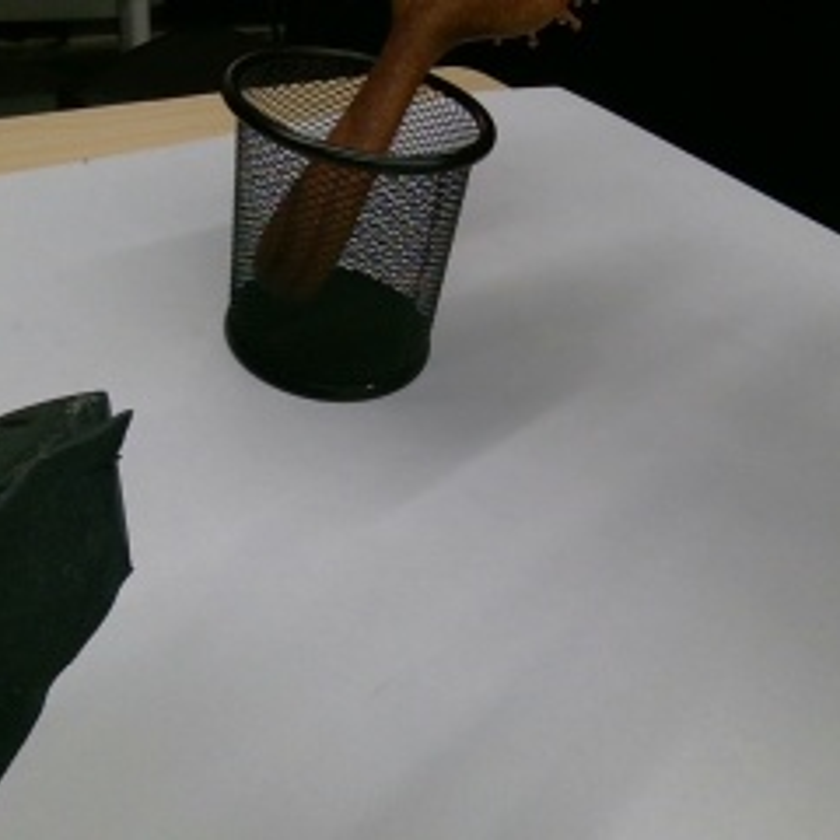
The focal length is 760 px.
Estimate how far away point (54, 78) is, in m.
1.839
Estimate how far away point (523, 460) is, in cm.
28.5
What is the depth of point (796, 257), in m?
0.474
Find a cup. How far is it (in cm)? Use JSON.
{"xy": [334, 341], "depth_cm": 27.2}
